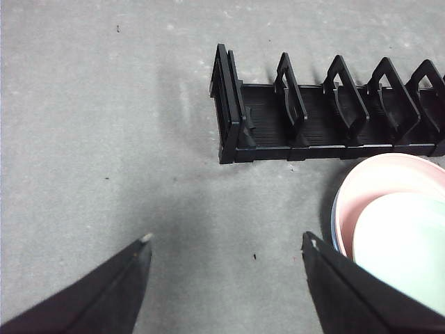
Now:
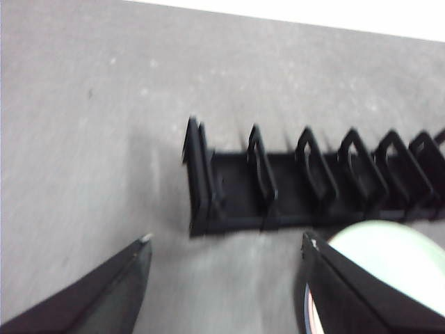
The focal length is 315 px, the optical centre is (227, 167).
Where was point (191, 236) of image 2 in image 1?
[221, 163]
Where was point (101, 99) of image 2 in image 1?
[129, 34]
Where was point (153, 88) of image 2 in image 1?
[179, 24]
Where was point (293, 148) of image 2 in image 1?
[321, 81]
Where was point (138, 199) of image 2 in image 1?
[170, 127]
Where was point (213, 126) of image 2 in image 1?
[240, 61]
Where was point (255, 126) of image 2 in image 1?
[284, 54]
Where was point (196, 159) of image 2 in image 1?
[226, 84]
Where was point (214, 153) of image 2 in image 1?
[242, 83]
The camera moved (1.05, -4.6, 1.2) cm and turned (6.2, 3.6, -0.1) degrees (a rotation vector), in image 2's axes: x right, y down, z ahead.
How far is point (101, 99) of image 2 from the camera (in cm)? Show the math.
In image 1: (129, 34)
Lens distortion: small
Without the rotation = (129, 34) rotated by (-6.2, -3.6, 0.1) degrees = (111, 70)
Shift in y = 70 − 99 = -29 px
Pixels from centre = 70 − 167 = -97 px
Depth = (focal length × move down − pixels from centre × move ahead) / shift = (315 × (-4.6) − (-97) × 1.2) / (-29) = (-1449 − (-116.4)) / (-29) = -1332.6 / (-29) = 46.0 cm
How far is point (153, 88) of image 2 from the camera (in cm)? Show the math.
In image 1: (179, 24)
Lens distortion: small
Without the rotation = (179, 24) rotated by (-6.2, -3.6, 0.1) degrees = (161, 62)
Shift in y = 62 − 88 = -26 px
Pixels from centre = 62 − 167 = -105 px
Depth = (focal length × move down − pixels from centre × move ahead) / shift = (315 × (-4.6) − (-105) × 1.2) / (-26) = (-1449 − (-126)) / (-26) = -1323 / (-26) = 50.9 cm
